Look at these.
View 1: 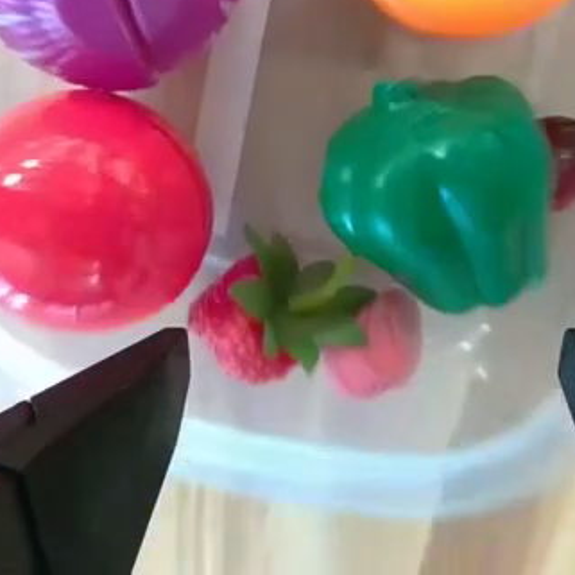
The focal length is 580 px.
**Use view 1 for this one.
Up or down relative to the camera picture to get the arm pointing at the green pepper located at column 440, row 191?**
Up, in its own frame.

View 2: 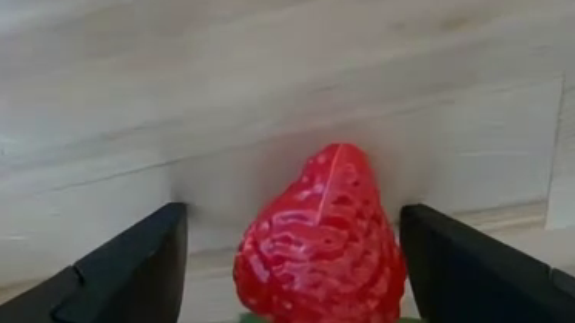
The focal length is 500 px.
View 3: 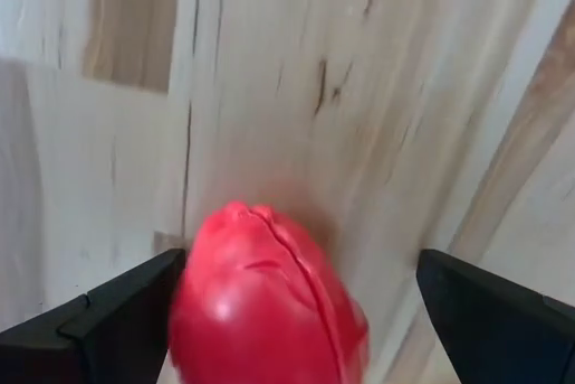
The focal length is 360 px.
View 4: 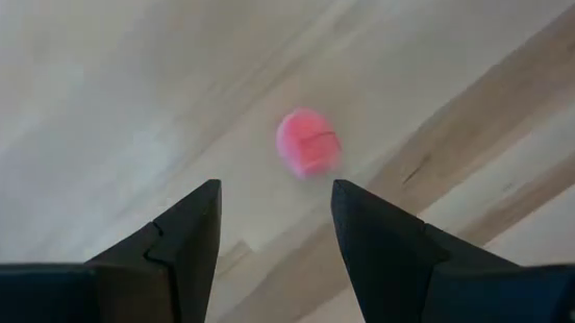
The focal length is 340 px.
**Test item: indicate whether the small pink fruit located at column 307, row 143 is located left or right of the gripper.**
Going by the photo, right.

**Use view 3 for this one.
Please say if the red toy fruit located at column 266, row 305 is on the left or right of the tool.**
Confirmed: left.

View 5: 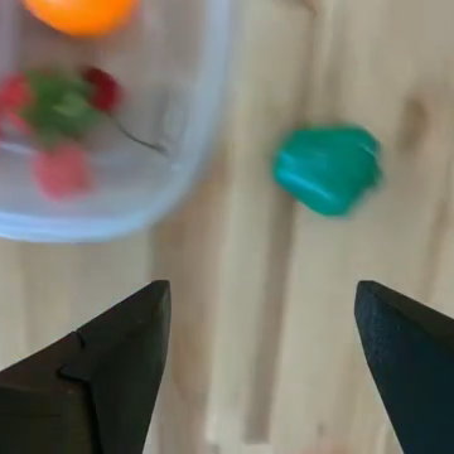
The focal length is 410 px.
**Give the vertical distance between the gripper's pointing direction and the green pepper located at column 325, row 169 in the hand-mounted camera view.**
Looks like 1.4 cm up.

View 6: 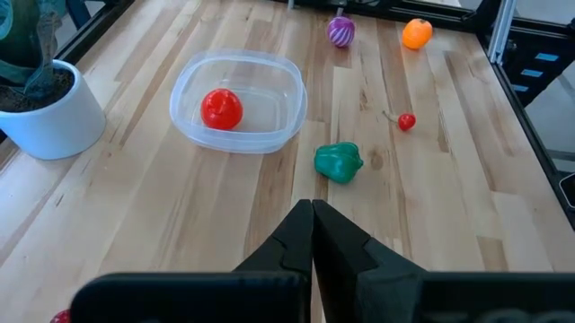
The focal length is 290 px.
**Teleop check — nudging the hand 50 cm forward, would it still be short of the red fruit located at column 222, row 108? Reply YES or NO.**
NO

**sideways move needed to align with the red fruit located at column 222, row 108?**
9.7 cm to the left, approximately.

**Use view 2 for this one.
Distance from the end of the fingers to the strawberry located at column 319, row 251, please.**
The strawberry located at column 319, row 251 is 2.1 cm away.

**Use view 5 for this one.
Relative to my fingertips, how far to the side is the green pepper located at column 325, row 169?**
It's 3.5 cm to the right.

